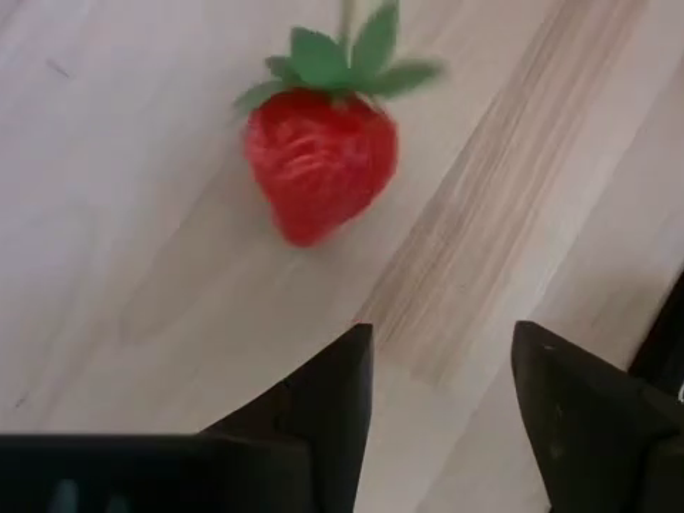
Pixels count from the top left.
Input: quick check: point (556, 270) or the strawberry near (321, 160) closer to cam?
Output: strawberry near (321, 160)
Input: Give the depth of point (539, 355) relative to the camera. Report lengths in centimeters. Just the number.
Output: 7.9
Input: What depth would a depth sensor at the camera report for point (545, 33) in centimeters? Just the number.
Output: 11.9
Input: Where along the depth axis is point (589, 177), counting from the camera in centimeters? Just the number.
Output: 12.7
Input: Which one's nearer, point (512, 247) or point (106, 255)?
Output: point (106, 255)
